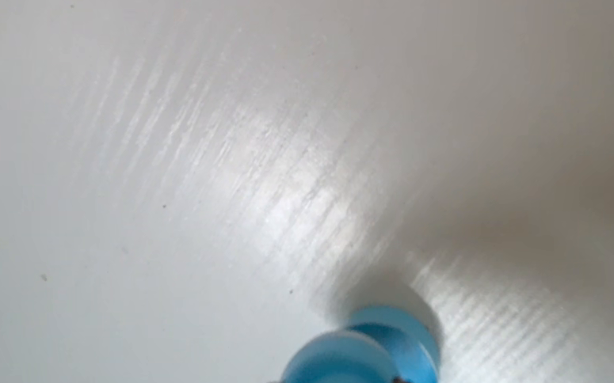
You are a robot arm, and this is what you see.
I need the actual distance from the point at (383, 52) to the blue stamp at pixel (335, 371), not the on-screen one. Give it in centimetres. 5.7 cm.
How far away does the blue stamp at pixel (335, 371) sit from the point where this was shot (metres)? 0.097 m.
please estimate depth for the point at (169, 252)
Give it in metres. 0.136 m.
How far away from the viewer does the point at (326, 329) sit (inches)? 5.1 in.
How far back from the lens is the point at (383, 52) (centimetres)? 10.6 cm.
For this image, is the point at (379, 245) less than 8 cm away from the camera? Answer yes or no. No.
